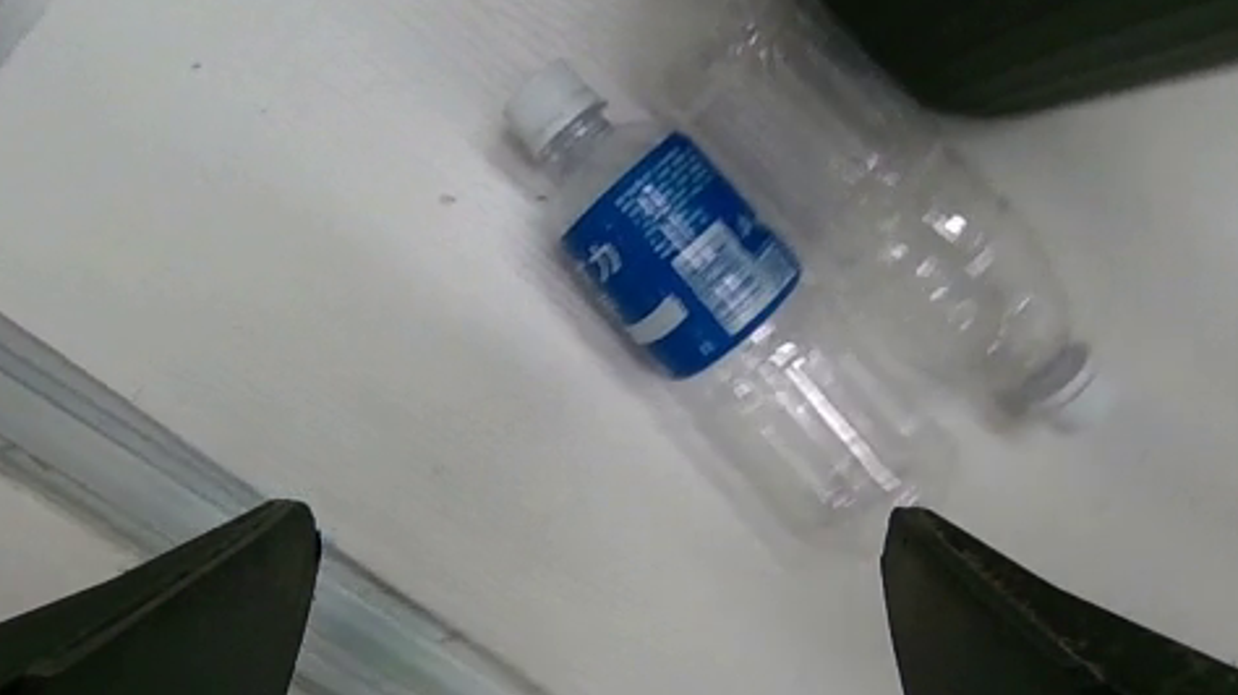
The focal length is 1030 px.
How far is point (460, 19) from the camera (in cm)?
38.5
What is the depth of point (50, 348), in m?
0.379
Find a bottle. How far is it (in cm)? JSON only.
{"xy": [698, 283], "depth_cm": 34.8}
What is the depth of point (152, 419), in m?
0.386
